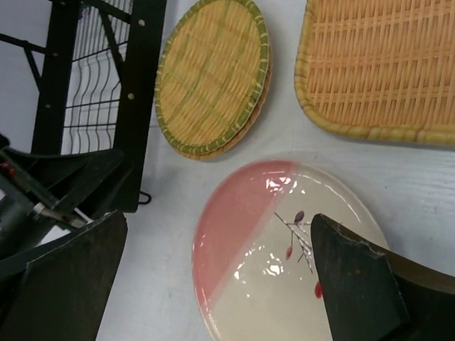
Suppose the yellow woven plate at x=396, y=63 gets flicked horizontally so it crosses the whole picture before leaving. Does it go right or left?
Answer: left
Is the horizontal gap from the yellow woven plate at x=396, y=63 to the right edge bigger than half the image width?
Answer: no
